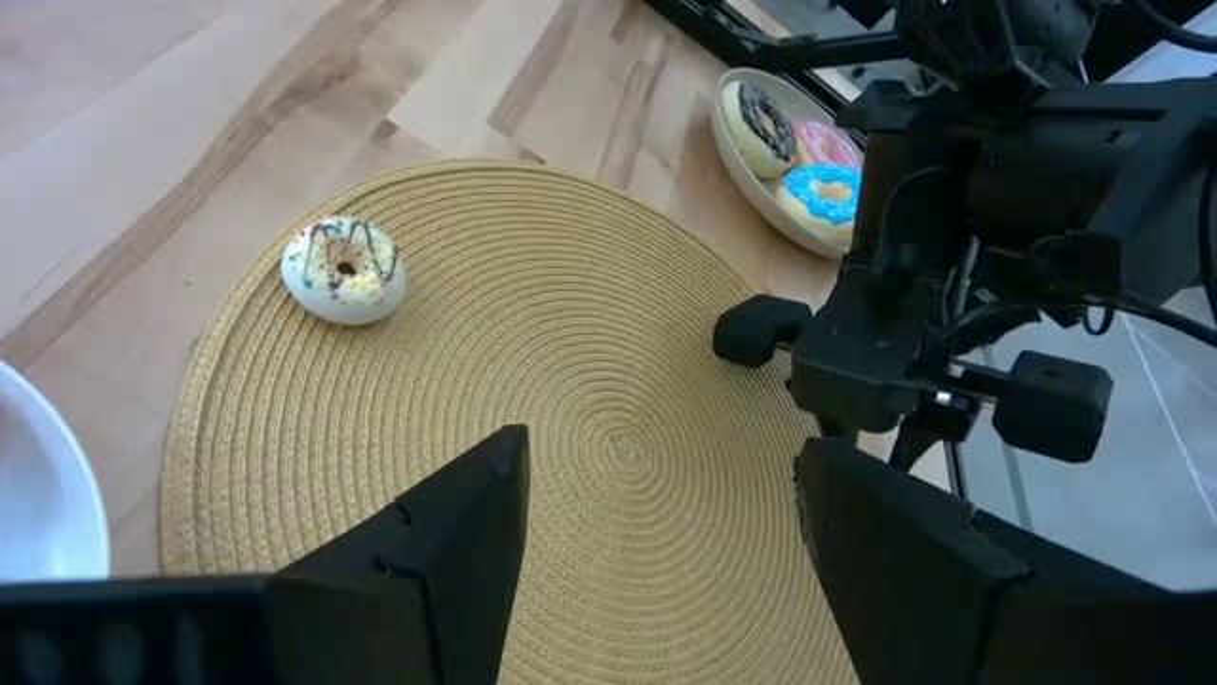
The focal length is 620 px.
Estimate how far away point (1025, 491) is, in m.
2.175
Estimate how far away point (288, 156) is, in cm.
28.6
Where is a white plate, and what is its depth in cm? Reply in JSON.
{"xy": [52, 512], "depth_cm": 17.7}
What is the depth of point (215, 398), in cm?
22.0
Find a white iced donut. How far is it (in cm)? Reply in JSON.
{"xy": [339, 267], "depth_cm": 25.0}
